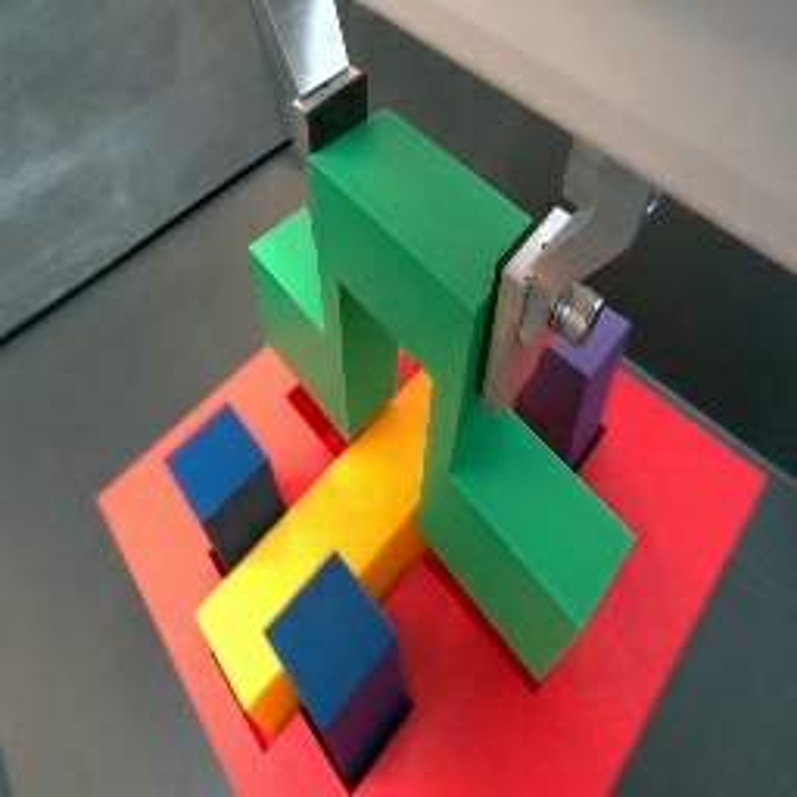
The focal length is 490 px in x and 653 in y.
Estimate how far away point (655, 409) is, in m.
0.243
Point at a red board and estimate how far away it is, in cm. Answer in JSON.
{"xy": [474, 726], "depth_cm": 18.2}
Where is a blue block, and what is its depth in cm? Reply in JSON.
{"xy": [337, 646], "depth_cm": 14.6}
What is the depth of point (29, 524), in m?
0.305
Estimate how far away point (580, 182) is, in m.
0.098
